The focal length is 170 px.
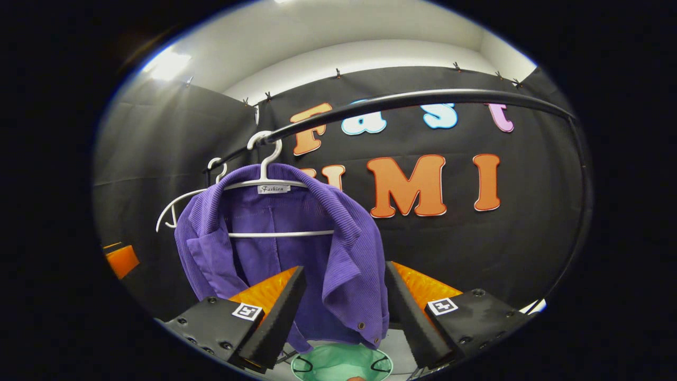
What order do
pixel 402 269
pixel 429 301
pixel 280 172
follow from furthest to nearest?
pixel 280 172 → pixel 402 269 → pixel 429 301

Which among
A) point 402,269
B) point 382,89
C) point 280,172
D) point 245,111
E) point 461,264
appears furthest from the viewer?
point 245,111

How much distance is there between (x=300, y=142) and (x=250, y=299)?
3.597 ft

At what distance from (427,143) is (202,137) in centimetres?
127.3

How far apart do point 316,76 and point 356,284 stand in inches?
64.70

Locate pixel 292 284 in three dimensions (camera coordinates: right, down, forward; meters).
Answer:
(-0.036, 0.078, 0.108)

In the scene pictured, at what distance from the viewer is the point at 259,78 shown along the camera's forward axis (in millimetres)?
1452

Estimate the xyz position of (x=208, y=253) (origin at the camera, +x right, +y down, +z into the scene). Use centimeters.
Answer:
(-22.9, 11.6, 21.0)

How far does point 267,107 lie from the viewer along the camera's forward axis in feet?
3.976

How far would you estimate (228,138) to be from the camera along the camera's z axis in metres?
0.935

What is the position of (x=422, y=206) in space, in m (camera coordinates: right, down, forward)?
(0.403, 0.064, 0.754)

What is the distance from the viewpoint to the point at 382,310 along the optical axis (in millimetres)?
328

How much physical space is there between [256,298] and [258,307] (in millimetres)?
17

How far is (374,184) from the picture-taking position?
2.799ft

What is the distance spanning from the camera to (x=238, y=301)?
72mm

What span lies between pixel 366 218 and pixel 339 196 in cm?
7.4

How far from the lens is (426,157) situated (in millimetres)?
752

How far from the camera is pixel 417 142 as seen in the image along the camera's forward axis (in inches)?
30.54

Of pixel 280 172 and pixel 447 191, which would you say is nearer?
pixel 280 172

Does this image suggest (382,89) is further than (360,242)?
Yes

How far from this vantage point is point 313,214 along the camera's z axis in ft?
1.030

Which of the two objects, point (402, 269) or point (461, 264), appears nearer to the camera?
point (402, 269)

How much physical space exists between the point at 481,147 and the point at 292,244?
0.979 meters
